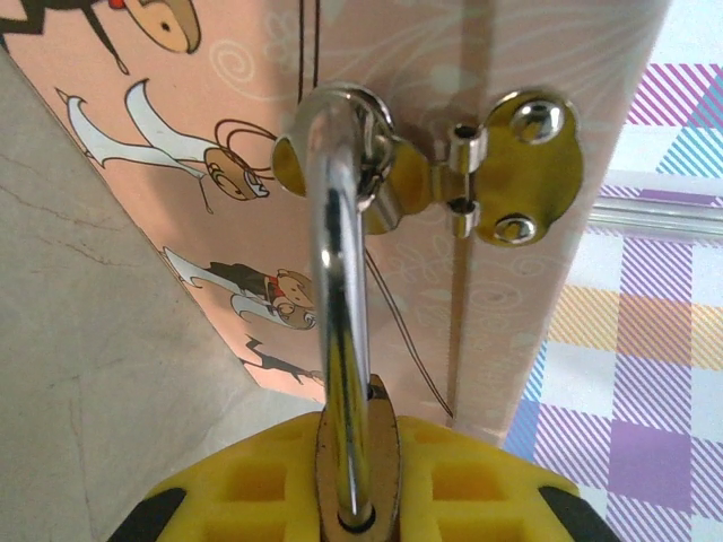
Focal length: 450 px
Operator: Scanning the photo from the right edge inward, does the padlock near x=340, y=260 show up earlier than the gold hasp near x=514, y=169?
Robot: no
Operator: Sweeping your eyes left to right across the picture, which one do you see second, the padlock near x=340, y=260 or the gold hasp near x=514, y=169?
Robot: the gold hasp
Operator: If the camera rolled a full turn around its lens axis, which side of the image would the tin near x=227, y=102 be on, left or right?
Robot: left
